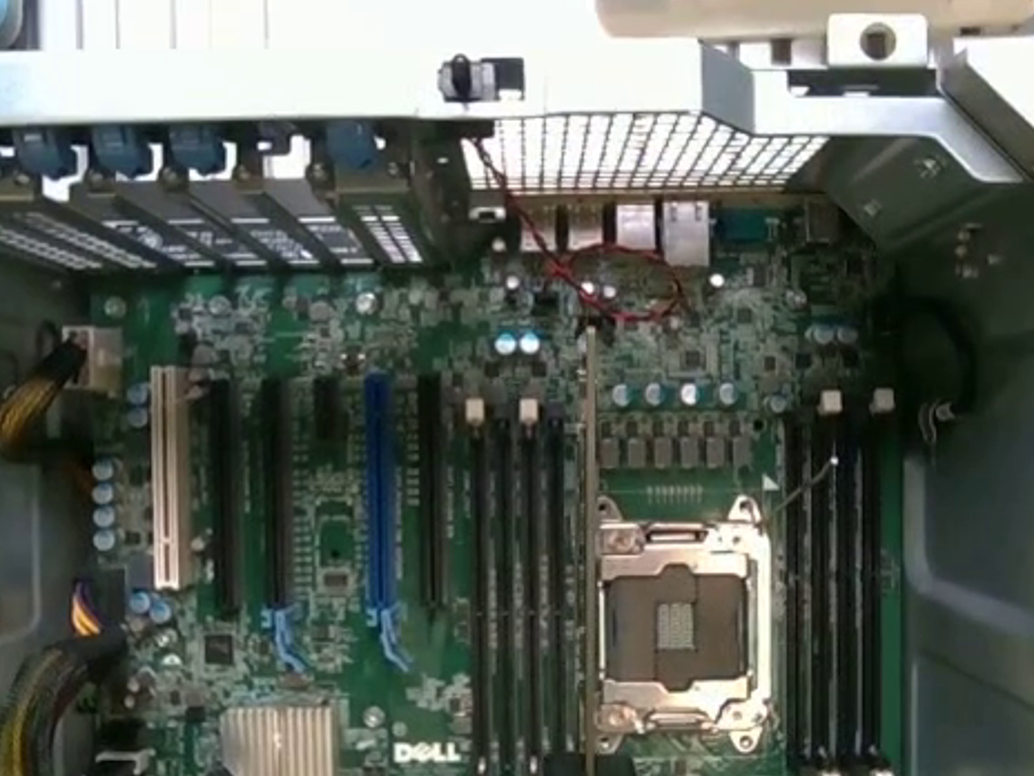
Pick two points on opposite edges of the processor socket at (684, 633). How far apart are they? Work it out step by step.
Physical span ≈ 8.3 cm
Endpoints: (684, 522), (684, 730)
Apparent span = 730 − 522 = 208 px
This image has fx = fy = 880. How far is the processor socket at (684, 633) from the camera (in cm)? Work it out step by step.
Distance = focal length × physical span ÷ apparent span = 880 × 8.3 ÷ 208 = 35.1 cm
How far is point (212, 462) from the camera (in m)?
0.35
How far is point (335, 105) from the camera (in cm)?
19.8
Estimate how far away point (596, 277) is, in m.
0.35
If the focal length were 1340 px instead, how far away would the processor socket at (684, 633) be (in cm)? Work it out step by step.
Distance = focal length × physical span ÷ apparent span = 1340 × 8.3 ÷ 208 = 53.5 cm
